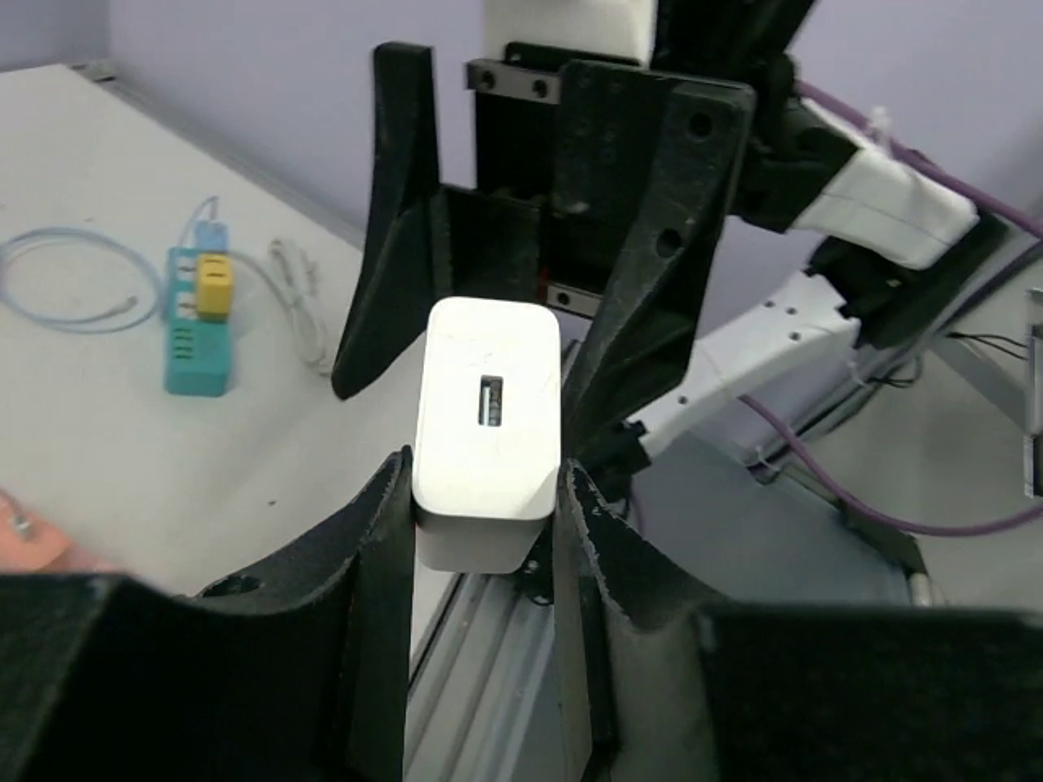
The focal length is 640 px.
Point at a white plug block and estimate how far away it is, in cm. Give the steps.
Position in the image: (486, 463)
Edges: (418, 431), (559, 443)
Span in pixels = √((559 − 418)² + (443 − 431)²) = 142 px
Actual span ≈ 3.1 cm
Depth = focal length × actual span ÷ span in pixels = 640 × 3.1 ÷ 142 = 14.0 cm
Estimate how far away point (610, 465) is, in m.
0.522
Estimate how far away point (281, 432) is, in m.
0.553
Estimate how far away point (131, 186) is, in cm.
66.9
